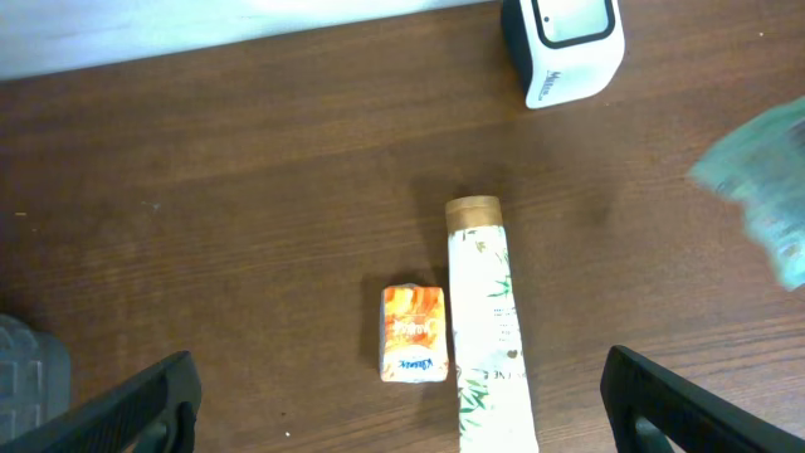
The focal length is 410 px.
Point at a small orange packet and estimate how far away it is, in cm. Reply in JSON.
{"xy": [415, 363], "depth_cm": 33.3}
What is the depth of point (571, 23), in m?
0.366
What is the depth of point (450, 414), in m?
0.346
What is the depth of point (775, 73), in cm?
43.7
